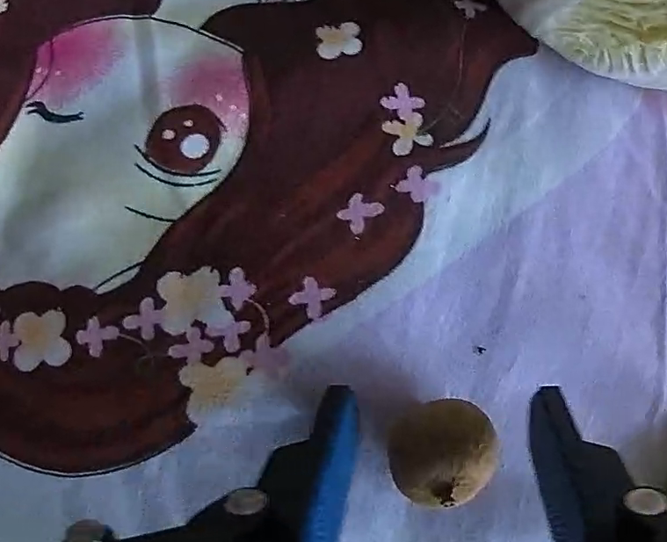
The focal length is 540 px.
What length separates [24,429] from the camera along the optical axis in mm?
118

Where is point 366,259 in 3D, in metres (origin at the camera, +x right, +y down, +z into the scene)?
(0.008, -0.003, 0.134)

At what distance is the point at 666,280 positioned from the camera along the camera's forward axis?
14.0 cm

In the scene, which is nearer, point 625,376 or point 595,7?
point 595,7

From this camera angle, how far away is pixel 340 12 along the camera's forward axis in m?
0.143

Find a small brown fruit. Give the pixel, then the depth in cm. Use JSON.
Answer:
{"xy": [442, 465], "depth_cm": 11.0}

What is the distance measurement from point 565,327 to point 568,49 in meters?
0.081

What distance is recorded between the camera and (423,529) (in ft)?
0.410

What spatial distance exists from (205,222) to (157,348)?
3.3 cm

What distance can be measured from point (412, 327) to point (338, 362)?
0.067 ft

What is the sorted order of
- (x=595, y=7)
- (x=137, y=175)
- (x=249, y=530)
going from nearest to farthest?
(x=249, y=530)
(x=595, y=7)
(x=137, y=175)

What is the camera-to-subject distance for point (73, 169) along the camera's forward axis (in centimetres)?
13.0

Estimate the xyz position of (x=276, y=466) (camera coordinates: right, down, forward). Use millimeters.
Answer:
(-12, 36, 95)

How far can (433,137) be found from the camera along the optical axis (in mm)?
141

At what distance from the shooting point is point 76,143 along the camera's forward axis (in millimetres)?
131

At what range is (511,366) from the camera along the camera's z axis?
133mm

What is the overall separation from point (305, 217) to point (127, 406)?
2.54 inches

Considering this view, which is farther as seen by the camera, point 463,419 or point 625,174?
point 625,174
